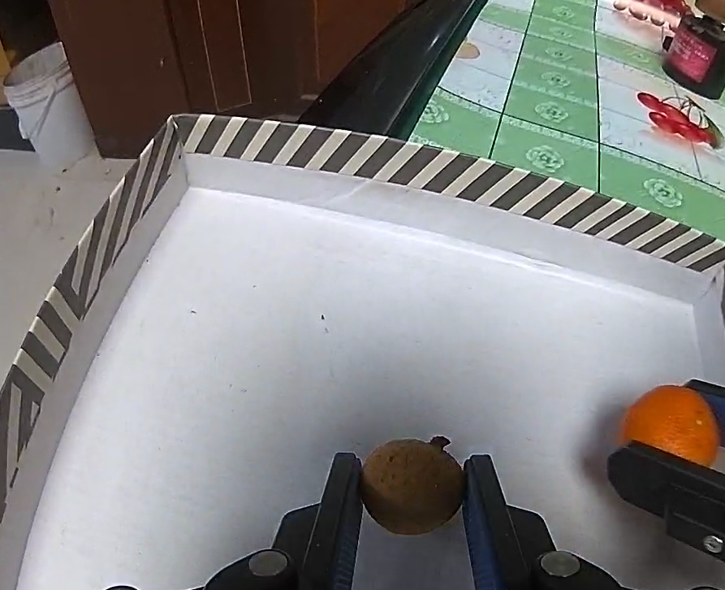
(1) What distance separates pixel [677, 463] from the camera? Report lengths in cm. No need to be exact. Answer in a sentence.
Solution: It's 10 cm away.
(2) how far away is pixel [696, 23] from the camera in this shot
Report lengths in cm. No need to be exact. Answer in a sentence.
Solution: The depth is 28 cm.
(3) Is it the case that pixel [370, 27] is closer to the camera than pixel [502, 5]? Reply YES or NO.
Solution: NO.
(4) Quick one: pixel [125, 52] nearer the lens than pixel [298, 223]? Reply YES or NO.
Solution: NO.
(5) Range to pixel [293, 430]? Report lengths in cm. No need to be exact. Answer in a sentence.
Solution: I'd estimate 14 cm.
(6) Let me check the distance from pixel [502, 5] to pixel [298, 223]. Report lengths in cm. No need to be exact. Tell me briefly.
Solution: 34 cm
